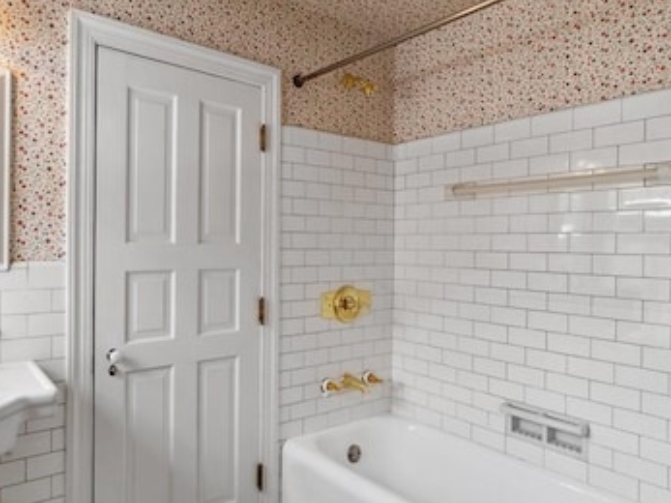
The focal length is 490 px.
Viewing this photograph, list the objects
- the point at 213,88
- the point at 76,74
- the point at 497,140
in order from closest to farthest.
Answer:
the point at 76,74 → the point at 213,88 → the point at 497,140

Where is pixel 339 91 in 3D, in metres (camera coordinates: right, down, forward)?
(-0.01, -0.80, 2.45)

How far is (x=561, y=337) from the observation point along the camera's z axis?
7.11 ft

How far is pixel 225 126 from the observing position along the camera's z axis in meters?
2.01

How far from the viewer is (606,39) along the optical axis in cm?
203

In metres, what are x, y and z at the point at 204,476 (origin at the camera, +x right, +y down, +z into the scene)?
(-0.57, 0.94, 2.01)

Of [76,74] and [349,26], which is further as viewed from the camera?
[349,26]

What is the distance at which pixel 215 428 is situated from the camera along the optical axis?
204 cm

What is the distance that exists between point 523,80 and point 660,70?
479 millimetres

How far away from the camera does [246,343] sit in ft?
7.01

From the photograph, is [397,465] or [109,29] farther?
[397,465]

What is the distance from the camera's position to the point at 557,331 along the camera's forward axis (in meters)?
2.18

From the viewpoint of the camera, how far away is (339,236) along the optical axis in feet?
8.11

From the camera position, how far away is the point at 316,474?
2084mm

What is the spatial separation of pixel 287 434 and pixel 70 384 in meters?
1.05

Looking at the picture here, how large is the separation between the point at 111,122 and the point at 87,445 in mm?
1178

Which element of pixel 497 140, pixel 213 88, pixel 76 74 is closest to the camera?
pixel 76 74

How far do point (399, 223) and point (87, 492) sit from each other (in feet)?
6.25

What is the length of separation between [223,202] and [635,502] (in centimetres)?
187

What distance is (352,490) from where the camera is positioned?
6.28 feet

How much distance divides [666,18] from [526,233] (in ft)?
2.88

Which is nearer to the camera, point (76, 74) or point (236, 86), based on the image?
point (76, 74)

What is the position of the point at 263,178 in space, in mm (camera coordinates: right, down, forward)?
(-339, -326, 2149)
